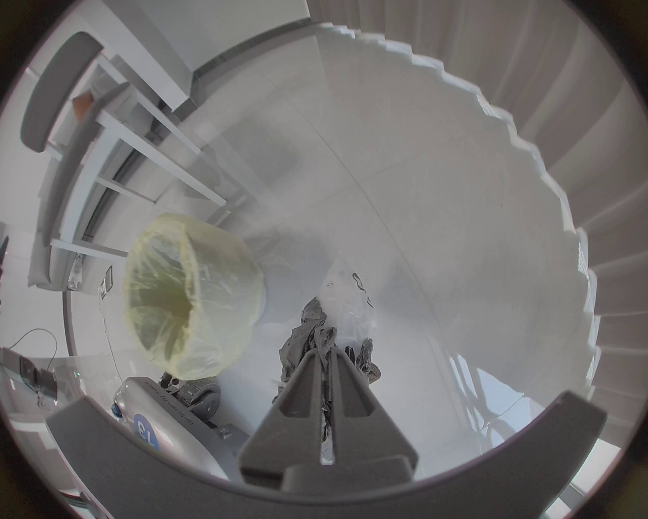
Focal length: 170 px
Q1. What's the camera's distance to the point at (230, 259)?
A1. 255 millimeters

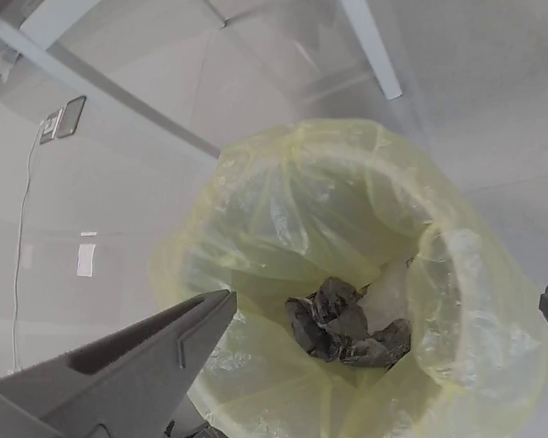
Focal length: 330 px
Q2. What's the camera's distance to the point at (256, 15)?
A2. 686 millimeters

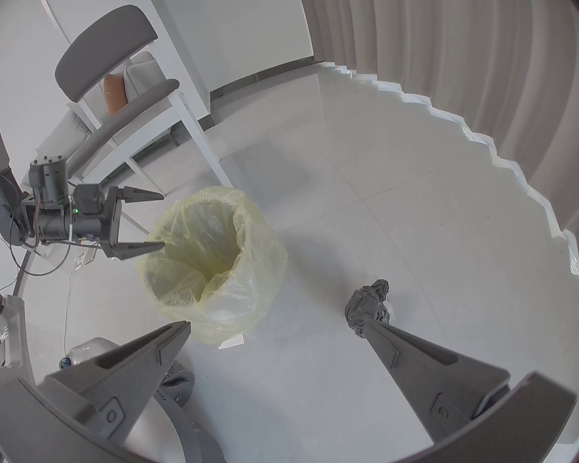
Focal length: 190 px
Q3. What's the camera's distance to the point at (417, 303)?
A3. 380 millimeters

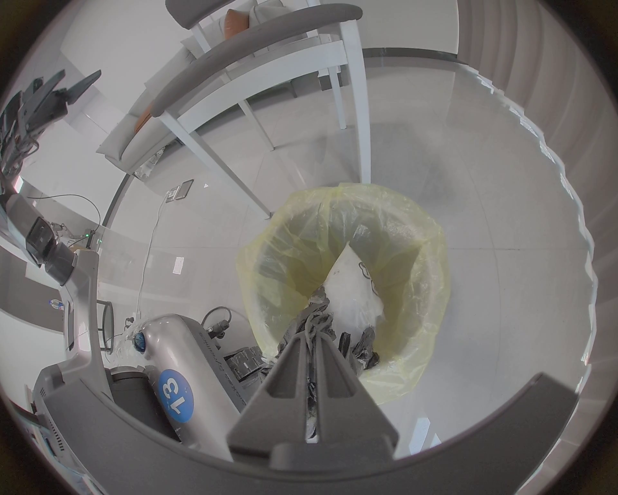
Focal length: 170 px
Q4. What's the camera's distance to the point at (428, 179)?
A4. 432 millimeters

